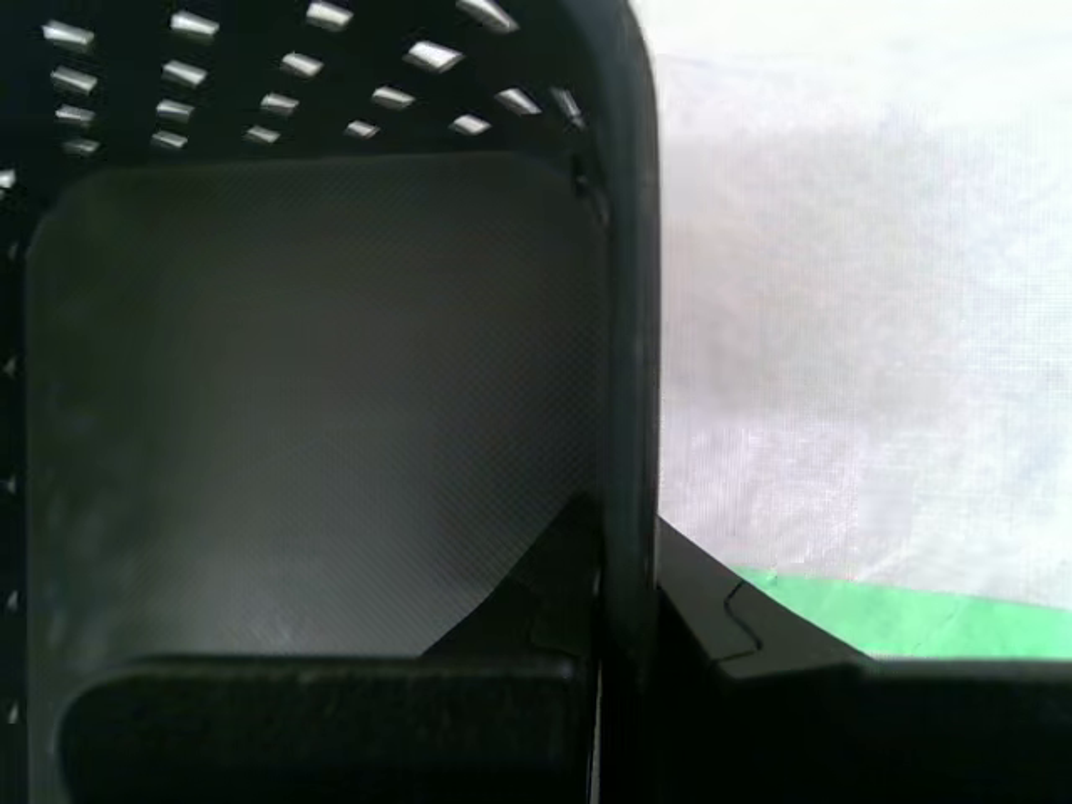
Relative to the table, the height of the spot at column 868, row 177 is 0.0 cm.
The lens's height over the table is 18.7 cm.
